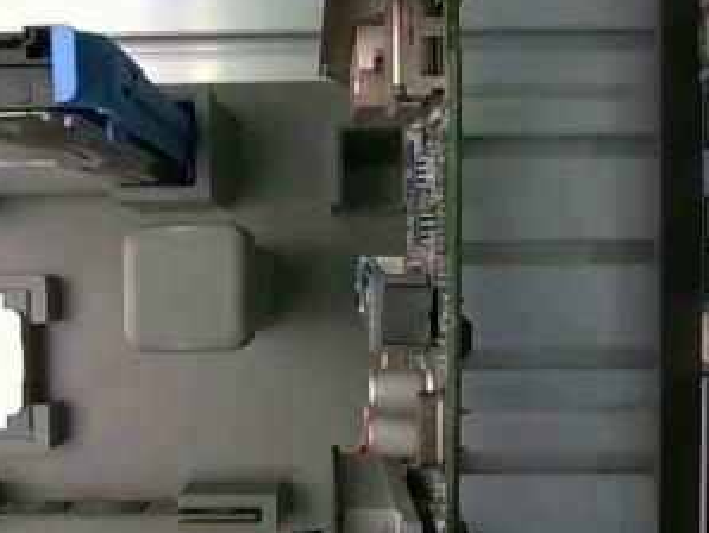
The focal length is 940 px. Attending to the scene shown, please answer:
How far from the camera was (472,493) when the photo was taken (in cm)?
35.5

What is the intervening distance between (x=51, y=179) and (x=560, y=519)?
0.731 ft

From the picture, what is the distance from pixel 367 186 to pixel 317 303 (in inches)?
2.00

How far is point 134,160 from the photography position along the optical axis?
269mm

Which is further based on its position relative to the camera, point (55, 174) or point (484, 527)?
point (484, 527)

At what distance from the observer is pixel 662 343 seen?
0.338 m

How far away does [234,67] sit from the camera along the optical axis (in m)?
0.358

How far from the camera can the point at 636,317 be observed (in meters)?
0.353

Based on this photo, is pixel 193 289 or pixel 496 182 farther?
pixel 496 182

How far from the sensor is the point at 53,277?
351mm

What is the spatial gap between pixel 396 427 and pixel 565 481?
22.7cm

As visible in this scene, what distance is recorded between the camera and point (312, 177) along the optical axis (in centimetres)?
35.1

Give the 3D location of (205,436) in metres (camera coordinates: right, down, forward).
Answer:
(-0.056, 0.064, 0.351)

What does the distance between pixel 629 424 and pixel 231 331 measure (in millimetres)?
198

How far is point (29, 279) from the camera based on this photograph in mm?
341

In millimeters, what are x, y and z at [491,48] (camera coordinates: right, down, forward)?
(51, -81, 355)

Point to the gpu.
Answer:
[436, 320]
